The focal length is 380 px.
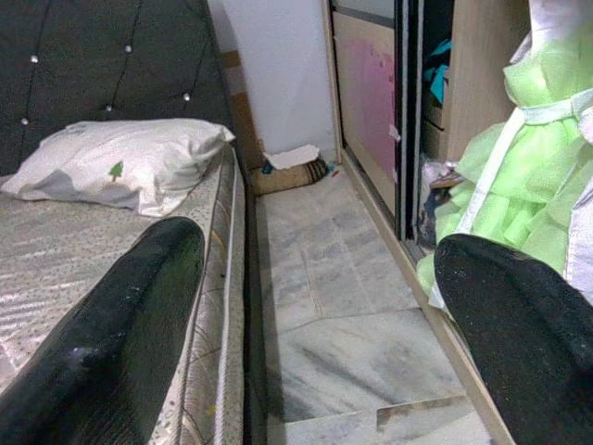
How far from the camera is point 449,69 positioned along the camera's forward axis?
2.935 feet

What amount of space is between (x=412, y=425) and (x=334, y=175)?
103.5 cm

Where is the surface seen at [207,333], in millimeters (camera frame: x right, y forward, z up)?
(-140, 569, -168)

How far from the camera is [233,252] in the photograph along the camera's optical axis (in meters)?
0.829

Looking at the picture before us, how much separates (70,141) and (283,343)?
765 millimetres

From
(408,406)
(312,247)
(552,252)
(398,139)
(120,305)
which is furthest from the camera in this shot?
(312,247)

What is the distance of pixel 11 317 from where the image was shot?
62.9cm

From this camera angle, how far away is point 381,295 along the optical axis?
104.8 centimetres

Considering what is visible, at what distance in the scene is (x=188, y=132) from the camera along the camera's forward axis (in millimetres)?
955

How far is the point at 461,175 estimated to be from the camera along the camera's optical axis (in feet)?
2.410

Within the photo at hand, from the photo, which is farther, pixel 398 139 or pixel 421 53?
pixel 398 139

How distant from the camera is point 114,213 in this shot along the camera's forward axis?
892 millimetres

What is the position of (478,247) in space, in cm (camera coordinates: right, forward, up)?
(4.0, 8.3, -0.5)

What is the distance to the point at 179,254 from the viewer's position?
8.4cm

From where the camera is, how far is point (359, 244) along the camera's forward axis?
1229mm

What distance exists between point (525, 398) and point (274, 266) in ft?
3.759

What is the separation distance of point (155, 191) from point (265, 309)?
1.472ft

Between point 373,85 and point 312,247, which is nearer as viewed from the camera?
point 373,85

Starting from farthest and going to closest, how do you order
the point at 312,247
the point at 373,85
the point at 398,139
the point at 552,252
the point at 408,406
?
the point at 312,247 → the point at 373,85 → the point at 398,139 → the point at 408,406 → the point at 552,252

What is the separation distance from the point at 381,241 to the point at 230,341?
712 millimetres

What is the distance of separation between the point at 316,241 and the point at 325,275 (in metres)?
0.167

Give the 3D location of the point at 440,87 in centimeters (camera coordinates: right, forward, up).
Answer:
(35.2, 94.0, 33.7)

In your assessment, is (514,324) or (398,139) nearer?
(514,324)
